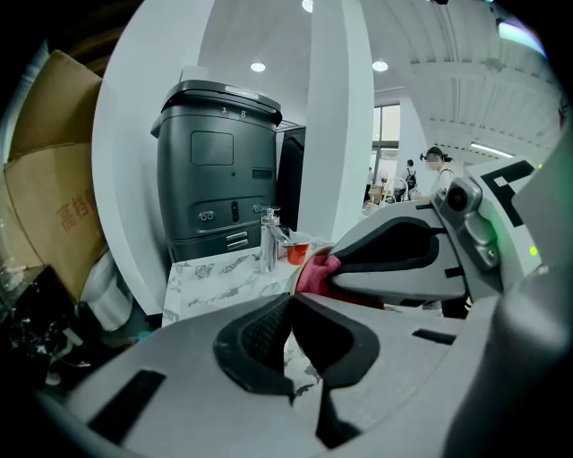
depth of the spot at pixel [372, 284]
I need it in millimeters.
80
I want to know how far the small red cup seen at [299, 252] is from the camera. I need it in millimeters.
354
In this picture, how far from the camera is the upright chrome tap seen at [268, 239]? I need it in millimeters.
294
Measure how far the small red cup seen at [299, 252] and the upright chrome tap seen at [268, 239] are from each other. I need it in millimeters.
104
